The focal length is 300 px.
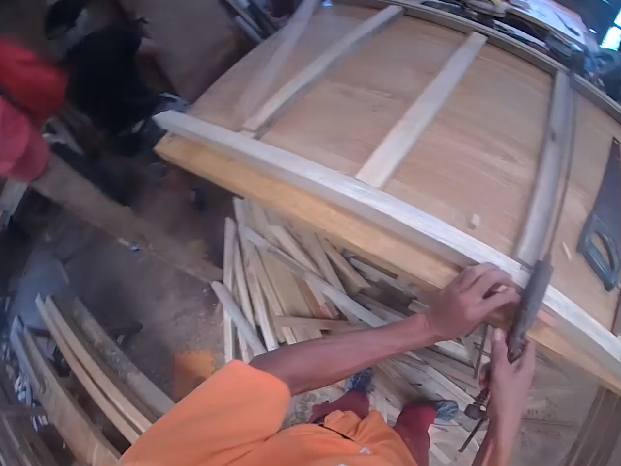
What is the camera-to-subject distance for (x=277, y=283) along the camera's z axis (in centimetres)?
141.4

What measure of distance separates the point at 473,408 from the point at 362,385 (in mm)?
1111

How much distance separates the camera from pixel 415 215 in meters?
0.448

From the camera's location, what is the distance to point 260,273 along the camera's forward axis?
1.450 meters

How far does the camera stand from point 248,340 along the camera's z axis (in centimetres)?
141.9

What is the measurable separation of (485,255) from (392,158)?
0.232 metres

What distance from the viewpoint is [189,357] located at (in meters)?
1.550

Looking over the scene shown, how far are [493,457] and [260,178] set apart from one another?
0.608 m

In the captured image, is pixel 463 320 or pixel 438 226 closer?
pixel 463 320

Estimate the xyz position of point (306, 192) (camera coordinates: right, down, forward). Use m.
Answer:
(-0.007, -0.073, 0.538)

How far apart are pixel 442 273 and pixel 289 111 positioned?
0.492 m

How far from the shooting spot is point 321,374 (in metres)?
0.376

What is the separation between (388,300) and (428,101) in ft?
3.346

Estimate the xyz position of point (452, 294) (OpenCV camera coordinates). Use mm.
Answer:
(205, 88, 392)

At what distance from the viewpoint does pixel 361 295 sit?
1448 millimetres

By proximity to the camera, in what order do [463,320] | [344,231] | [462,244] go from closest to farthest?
[463,320]
[462,244]
[344,231]

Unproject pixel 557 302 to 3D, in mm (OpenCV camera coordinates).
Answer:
(394, 101, 346)

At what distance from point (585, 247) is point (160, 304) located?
82.50 inches

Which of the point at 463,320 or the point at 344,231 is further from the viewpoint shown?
the point at 344,231

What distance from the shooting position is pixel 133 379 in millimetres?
1140

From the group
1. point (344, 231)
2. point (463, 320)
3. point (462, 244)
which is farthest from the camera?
point (344, 231)

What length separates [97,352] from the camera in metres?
1.230
